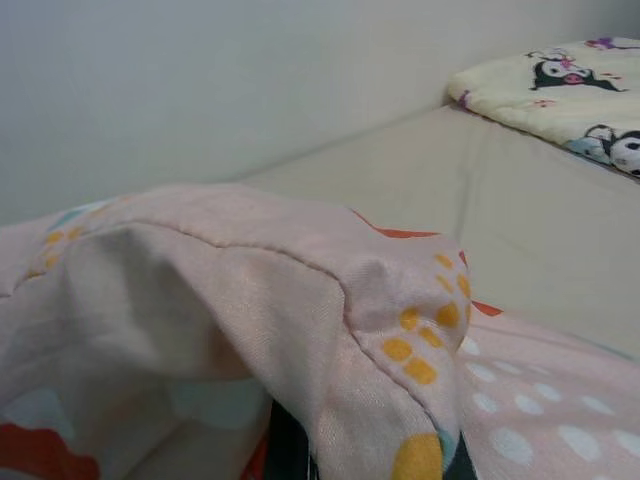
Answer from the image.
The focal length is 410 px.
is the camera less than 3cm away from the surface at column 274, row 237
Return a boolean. false
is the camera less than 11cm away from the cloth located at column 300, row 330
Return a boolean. true
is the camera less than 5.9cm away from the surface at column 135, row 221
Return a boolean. false
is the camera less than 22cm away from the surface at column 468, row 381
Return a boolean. true
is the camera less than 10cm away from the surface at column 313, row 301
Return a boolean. true
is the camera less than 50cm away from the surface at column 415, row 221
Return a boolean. false
